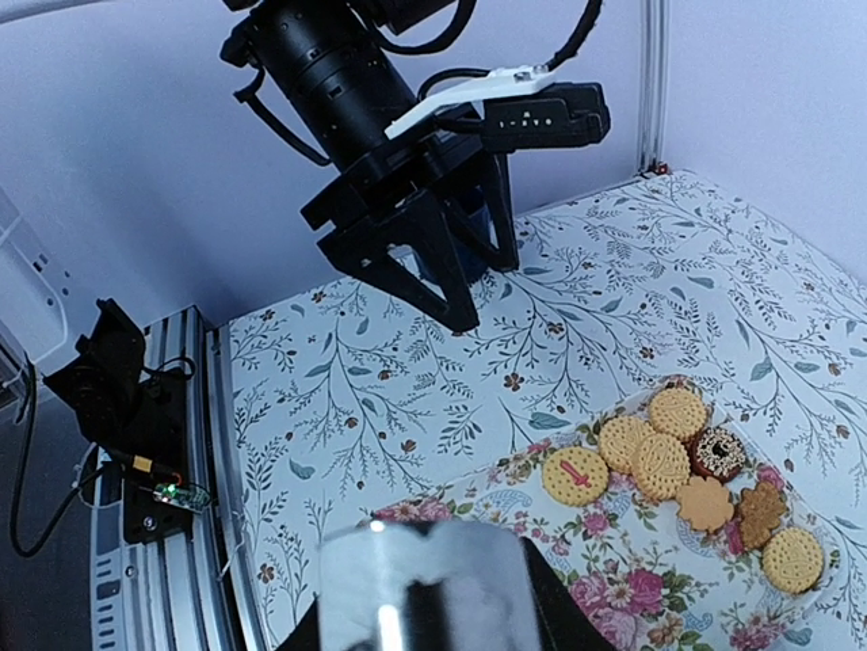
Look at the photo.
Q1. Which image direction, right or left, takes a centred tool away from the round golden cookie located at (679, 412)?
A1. left

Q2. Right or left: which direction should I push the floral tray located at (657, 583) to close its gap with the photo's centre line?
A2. left

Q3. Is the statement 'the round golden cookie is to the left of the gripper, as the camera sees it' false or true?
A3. false

